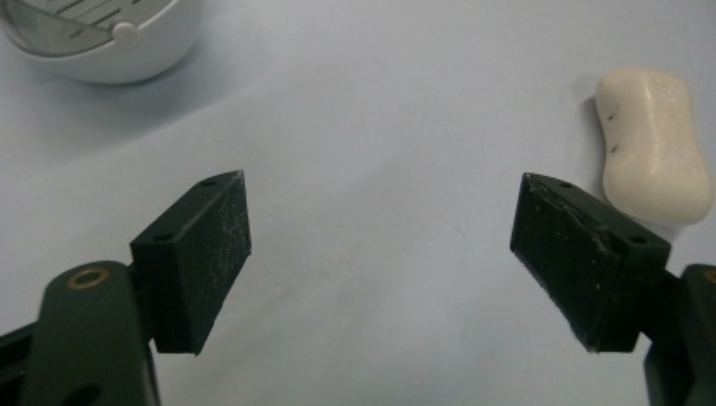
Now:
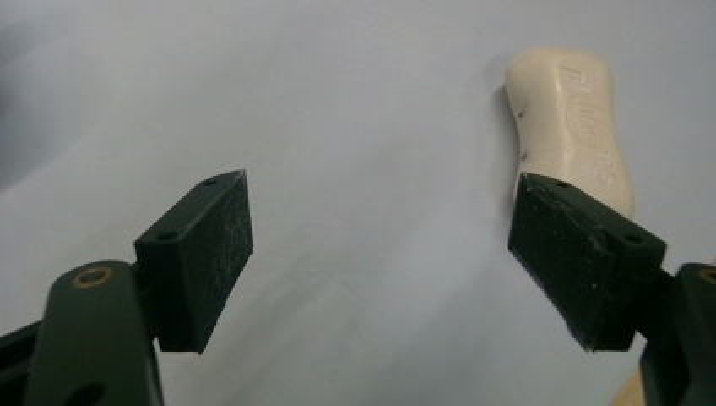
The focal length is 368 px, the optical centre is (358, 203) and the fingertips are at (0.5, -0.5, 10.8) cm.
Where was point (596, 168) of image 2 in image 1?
[683, 160]
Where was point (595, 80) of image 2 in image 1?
[678, 94]
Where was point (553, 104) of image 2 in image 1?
[644, 107]
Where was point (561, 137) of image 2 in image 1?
[652, 133]
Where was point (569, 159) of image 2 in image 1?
[659, 151]
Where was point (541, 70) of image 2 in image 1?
[633, 82]
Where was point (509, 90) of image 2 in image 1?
[599, 99]
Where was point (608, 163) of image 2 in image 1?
[692, 158]
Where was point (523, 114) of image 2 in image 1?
[613, 117]
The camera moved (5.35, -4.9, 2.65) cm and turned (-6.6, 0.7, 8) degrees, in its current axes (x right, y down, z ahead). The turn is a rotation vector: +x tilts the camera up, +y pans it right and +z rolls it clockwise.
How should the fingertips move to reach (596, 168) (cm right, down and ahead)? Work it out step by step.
Same point in image 1: (683, 160)
Lens distortion: small
Without the rotation = (683, 160) rotated by (6.6, -0.7, -8) degrees = (672, 71)
Parallax in y = 71 − 168 = -97 px
Pixels from centre = 71 − 203 = -132 px
Depth = (focal length × move down − pixels from centre × move ahead) / parallax = (368 × (-4.9) − (-132) × 2.65) / (-97) = (-1803.2 − (-349.8)) / (-97) = -1453.4 / (-97) = 15.0 cm
Right of the camera ≈ 9.9 cm
Down from the camera ≈ -1.4 cm
From the fingertips = (right, down, depth) − fingertips = (9.9, -1.4, 15.0) − (0.5, -0.5, 10.8) = (9.4, -0.9, 4.2) cm
Is that point where the fingertips would close? no
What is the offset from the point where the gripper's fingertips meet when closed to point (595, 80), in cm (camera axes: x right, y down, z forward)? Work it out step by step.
Same point in image 1: (678, 94)
Lens distortion: small
Without the rotation = (678, 94) rotated by (6.6, -0.7, -8) degrees = (664, 2)
Parallax in y = 2 − 80 = -78 px
Pixels from centre = 2 − 203 = -201 px
Depth = (focal length × move down − pixels from centre × move ahead) / parallax = (368 × (-4.9) − (-201) × 2.65) / (-78) = (-1803.2 − (-532.65)) / (-78) = -1270.55 / (-78) = 16.3 cm
Right of the camera = (x − centre x) × depth / focal length = (595 − 358) × 16.3 / 368 = 10.5 cm
Down from the camera = (y − centre y) × depth / focal length = (80 − 203) × 16.3 / 368 = -5.4 cm
From the fingertips = (right, down, depth) − fingertips = (10.5, -5.4, 16.3) − (0.5, -0.5, 10.8) = (10.0, -4.9, 5.5) cm
Is that point where the fingertips would close? no
